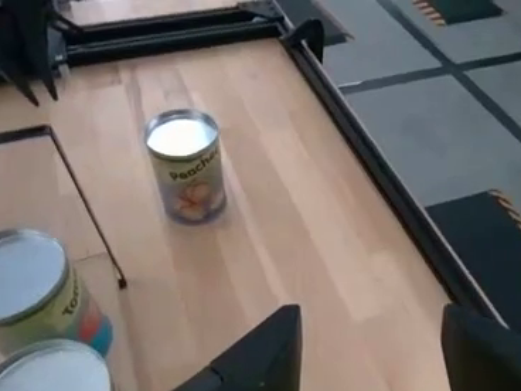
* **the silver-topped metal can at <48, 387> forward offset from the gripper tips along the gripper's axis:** 0.104 m
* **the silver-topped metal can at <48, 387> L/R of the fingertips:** left
